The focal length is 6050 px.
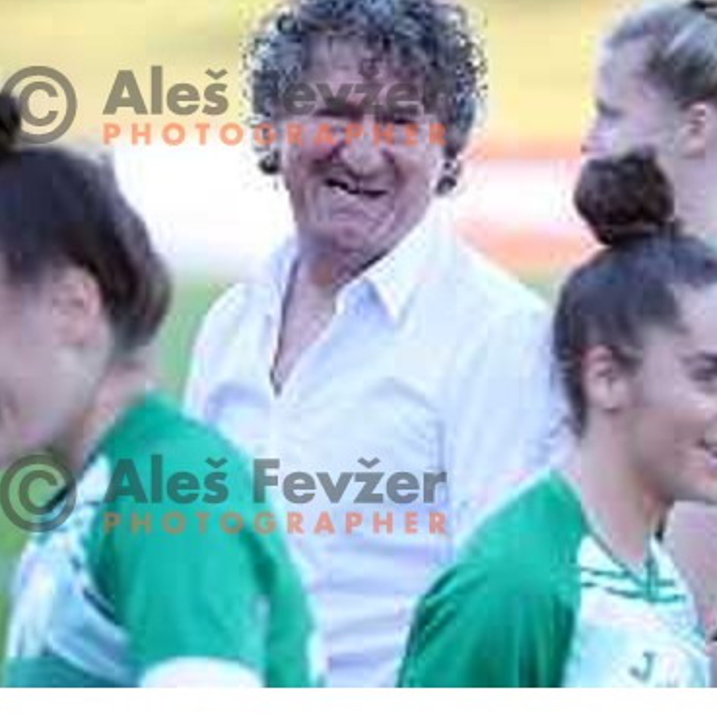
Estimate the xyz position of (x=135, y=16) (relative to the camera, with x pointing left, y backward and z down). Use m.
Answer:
(0.61, -16.51, -0.93)

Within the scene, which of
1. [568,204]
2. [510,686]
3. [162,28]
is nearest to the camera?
[510,686]

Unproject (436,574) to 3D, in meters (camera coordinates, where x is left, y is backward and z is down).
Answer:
(-0.10, -7.60, 0.27)

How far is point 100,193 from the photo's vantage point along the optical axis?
20.7 feet

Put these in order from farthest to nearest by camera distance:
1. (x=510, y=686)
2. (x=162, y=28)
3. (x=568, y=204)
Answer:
1. (x=162, y=28)
2. (x=568, y=204)
3. (x=510, y=686)

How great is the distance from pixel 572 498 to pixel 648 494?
0.50 feet

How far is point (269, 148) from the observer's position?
25.7 ft

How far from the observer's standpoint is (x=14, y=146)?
6514 mm

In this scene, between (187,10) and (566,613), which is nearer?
(566,613)

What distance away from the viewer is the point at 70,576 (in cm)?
610

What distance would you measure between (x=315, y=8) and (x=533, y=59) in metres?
4.56

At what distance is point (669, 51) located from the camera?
7.70 meters

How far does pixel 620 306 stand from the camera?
7.09 metres

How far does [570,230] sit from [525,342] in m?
1.57

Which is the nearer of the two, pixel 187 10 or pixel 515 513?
pixel 515 513

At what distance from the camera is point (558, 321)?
7236 millimetres

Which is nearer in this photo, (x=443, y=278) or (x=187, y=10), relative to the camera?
(x=443, y=278)

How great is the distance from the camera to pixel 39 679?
6316 millimetres

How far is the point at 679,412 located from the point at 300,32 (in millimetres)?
945

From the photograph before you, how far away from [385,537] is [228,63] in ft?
3.36

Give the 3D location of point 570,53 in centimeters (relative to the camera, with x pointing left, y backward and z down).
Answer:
(-40, -1137, -57)

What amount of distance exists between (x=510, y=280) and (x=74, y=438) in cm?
160

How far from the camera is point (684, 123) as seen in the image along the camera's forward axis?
7697mm
